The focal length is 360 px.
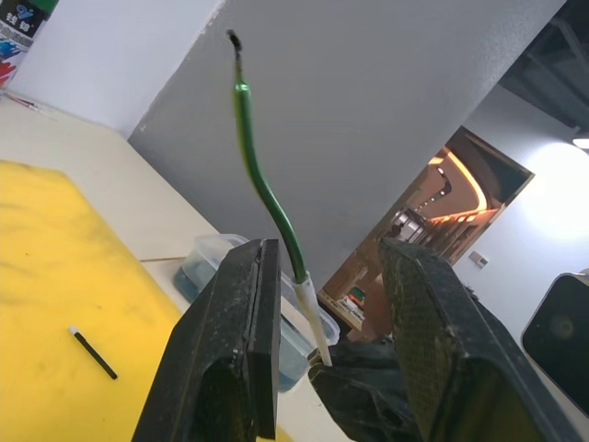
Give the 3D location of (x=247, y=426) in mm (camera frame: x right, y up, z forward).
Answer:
(-8, -34, 60)

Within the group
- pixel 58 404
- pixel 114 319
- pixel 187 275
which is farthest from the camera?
pixel 187 275

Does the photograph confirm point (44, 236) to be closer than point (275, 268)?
No

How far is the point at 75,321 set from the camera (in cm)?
25.8

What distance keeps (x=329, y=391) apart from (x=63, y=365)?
0.205 m

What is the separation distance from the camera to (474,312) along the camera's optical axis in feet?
0.216

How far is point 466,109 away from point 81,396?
81.6cm

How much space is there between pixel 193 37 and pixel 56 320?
67.1 centimetres

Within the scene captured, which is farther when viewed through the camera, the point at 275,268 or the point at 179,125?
the point at 179,125

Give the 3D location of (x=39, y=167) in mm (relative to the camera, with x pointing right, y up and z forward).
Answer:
(-286, 61, 401)

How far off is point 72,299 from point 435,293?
11.33 inches

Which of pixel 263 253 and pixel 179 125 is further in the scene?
pixel 179 125

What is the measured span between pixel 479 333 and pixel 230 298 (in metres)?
0.044

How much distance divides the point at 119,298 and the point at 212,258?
0.132m

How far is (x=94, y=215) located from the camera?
394mm

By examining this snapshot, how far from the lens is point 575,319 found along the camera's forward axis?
13.9 centimetres

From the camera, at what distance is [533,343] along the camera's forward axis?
15.0cm

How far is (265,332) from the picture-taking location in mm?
62

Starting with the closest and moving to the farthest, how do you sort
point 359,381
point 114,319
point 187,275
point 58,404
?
point 359,381 < point 58,404 < point 114,319 < point 187,275

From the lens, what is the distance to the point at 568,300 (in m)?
0.142

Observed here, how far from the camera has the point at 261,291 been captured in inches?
2.72

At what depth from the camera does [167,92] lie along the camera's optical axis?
786 mm

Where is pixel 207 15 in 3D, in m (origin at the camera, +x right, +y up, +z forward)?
(-0.179, 0.422, 0.733)
